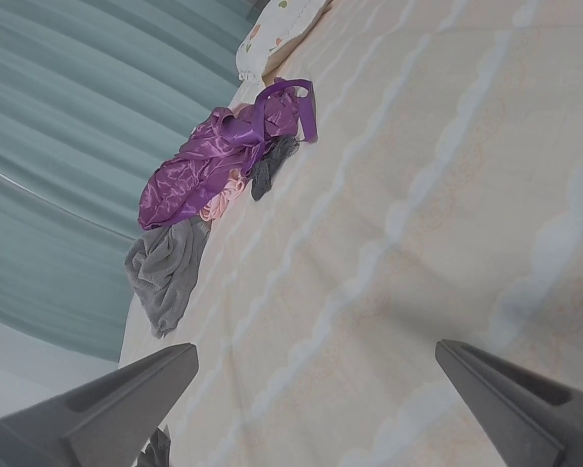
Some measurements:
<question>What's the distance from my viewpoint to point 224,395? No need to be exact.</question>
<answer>Its depth is about 225mm.</answer>
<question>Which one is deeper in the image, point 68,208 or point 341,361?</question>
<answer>Point 68,208 is farther.</answer>
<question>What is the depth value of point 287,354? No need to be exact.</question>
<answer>About 177mm.</answer>
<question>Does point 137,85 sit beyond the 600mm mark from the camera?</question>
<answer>yes</answer>
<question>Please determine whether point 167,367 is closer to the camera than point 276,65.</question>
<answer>yes</answer>
